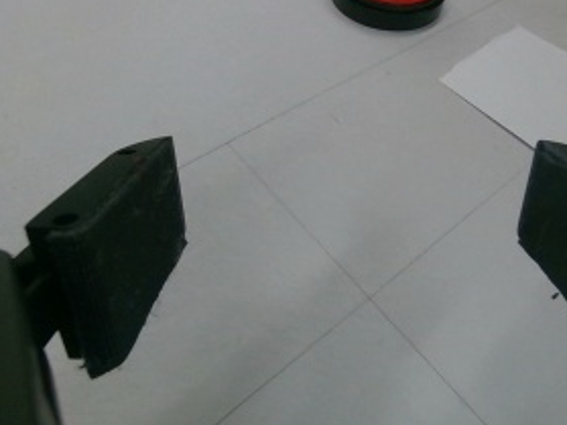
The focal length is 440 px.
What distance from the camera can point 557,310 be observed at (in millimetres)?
157

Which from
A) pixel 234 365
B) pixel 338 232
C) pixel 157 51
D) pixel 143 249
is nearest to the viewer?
pixel 143 249

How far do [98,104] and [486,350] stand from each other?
19.4 centimetres

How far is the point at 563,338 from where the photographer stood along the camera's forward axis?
151 millimetres

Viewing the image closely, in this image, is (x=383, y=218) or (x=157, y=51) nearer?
(x=383, y=218)

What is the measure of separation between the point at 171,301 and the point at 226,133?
0.081m

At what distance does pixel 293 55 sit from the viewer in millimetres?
232

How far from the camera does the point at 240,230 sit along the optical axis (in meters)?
0.174

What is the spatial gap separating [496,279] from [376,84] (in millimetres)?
114

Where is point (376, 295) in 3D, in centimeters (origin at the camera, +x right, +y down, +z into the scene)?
(3.5, 3.1, 16.0)

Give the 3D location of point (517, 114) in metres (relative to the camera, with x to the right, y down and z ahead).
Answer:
(0.118, -0.049, 0.211)

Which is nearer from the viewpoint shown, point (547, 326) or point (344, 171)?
point (547, 326)

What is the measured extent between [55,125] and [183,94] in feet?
0.187

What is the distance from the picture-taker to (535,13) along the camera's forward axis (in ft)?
0.855

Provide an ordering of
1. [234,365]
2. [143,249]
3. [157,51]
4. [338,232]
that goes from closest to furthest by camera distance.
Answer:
[143,249], [234,365], [338,232], [157,51]

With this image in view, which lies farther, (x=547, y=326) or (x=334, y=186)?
(x=334, y=186)

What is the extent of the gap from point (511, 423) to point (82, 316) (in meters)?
0.132

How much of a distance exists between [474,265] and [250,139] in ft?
0.358

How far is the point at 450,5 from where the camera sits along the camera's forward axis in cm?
26.3

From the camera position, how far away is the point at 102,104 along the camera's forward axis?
0.210 metres

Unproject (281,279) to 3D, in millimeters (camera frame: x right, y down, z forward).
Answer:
(0, 25, 163)

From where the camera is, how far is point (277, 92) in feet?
0.713

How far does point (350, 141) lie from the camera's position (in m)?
0.201
